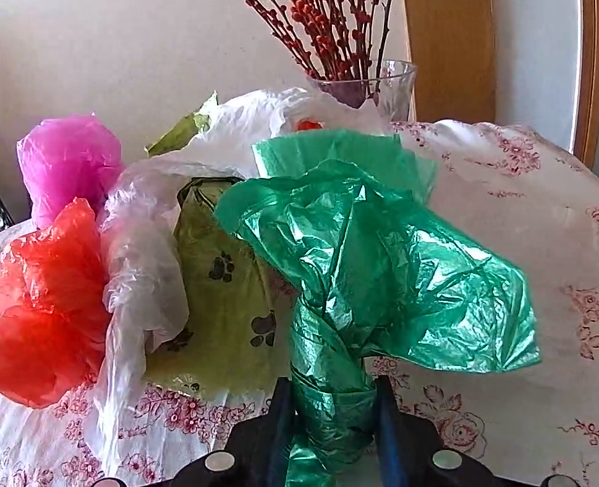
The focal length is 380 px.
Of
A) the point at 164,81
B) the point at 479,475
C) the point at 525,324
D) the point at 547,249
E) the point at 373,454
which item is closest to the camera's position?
the point at 479,475

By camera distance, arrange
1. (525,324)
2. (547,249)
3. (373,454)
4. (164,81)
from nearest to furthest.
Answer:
(525,324), (373,454), (547,249), (164,81)

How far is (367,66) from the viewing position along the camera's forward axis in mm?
414

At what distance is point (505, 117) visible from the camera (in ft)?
2.196

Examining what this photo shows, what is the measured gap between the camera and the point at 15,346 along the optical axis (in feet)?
0.373

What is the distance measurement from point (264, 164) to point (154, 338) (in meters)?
0.075

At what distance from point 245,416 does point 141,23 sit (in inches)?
30.78

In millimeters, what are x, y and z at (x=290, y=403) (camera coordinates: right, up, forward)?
(-3, -46, 103)

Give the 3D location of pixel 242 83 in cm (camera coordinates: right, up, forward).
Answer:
(-11.8, 32.0, 71.1)

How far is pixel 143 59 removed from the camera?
68.4 centimetres

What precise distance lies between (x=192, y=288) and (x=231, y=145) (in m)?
0.076

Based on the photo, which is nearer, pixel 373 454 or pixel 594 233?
pixel 373 454

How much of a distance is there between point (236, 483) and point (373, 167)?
10.2cm

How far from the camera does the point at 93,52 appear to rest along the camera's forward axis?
2.200ft

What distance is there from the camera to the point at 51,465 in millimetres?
128

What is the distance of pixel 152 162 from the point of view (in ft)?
0.649

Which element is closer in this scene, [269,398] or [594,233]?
[269,398]

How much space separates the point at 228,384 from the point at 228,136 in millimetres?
128

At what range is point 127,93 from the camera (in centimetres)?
73.0

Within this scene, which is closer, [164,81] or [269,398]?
[269,398]

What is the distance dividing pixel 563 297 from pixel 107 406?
0.195 metres

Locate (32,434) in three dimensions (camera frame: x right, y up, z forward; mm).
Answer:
(-143, -92, 143)

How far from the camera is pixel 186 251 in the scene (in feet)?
0.624
